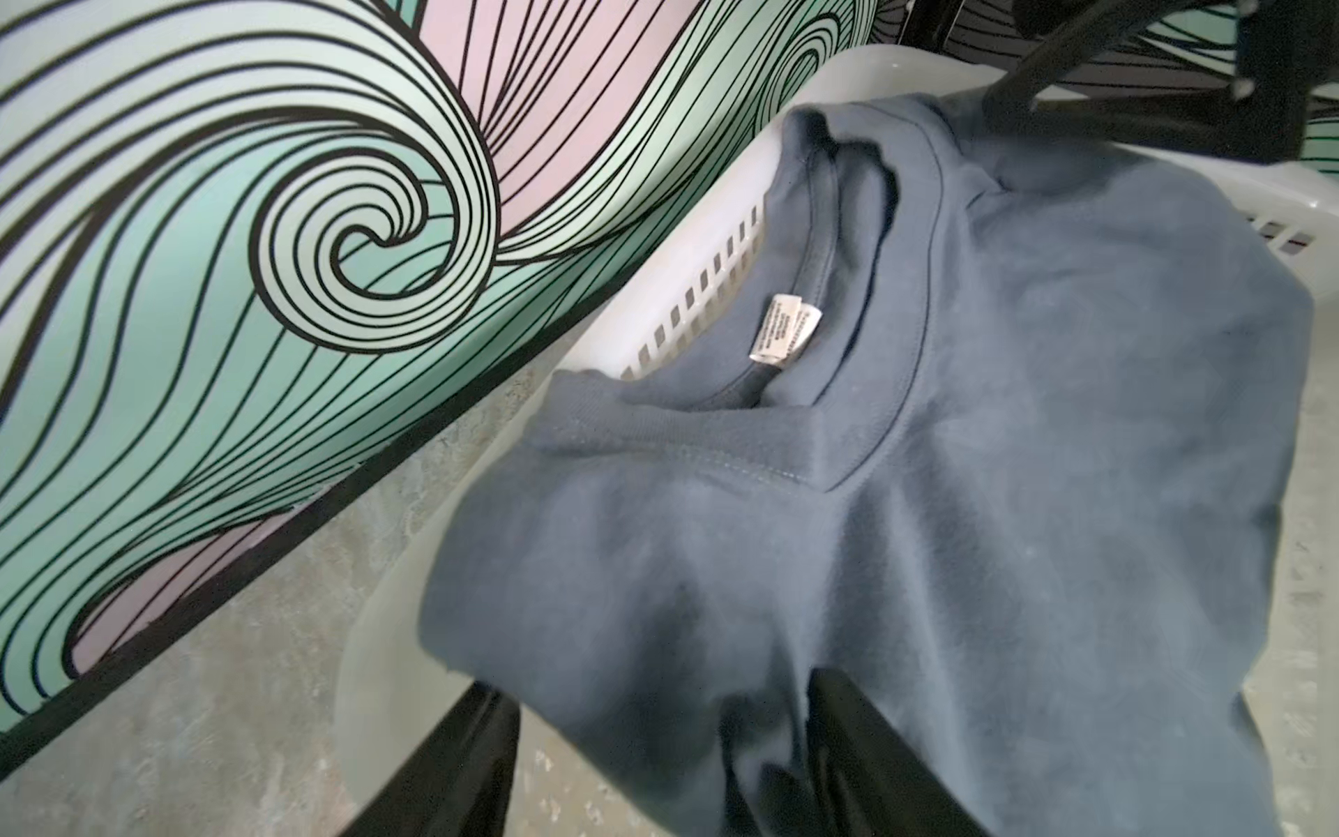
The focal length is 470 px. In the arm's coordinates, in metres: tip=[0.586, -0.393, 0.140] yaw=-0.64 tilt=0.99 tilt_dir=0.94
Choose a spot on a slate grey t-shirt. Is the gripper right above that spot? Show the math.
Slate grey t-shirt: at (969, 513)
Where the gripper would land: (666, 691)
Error right in the picture ~ 0.090 m
Error up in the picture ~ 0.042 m
Picture right, in the arm's axes = (cos(yaw), sin(yaw)) = (cos(-0.64), sin(-0.64)) = (0.802, -0.597)
Picture up, in the arm's axes = (-sin(yaw), cos(yaw)) = (0.597, 0.802)
Move = error right * picture right + error up * picture up = 0.090 * (0.802, -0.597) + 0.042 * (0.597, 0.802) = (0.097, -0.020) m
New position = tip + move = (0.586, -0.393) + (0.097, -0.020) = (0.683, -0.413) m
Length of the move = sqrt(0.097**2 + (-0.020)**2) = 0.099 m
Lined up (within 0.02 m)? 0.099 >= 0.02, so no
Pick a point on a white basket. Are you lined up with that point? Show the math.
White basket: at (676, 291)
Where the gripper would land: (666, 691)
Error right in the picture ~ 0.005 m
Error up in the picture ~ 0.127 m
Picture right, in the arm's axes = (cos(yaw), sin(yaw)) = (cos(-0.64), sin(-0.64)) = (0.802, -0.597)
Picture up, in the arm's axes = (-sin(yaw), cos(yaw)) = (0.597, 0.802)
Move = error right * picture right + error up * picture up = 0.005 * (0.802, -0.597) + 0.127 * (0.597, 0.802) = (0.080, 0.099) m
New position = tip + move = (0.586, -0.393) + (0.080, 0.099) = (0.666, -0.294) m
Length of the move = sqrt(0.080**2 + 0.099**2) = 0.127 m
Lined up (within 0.02 m)? 0.127 >= 0.02, so no
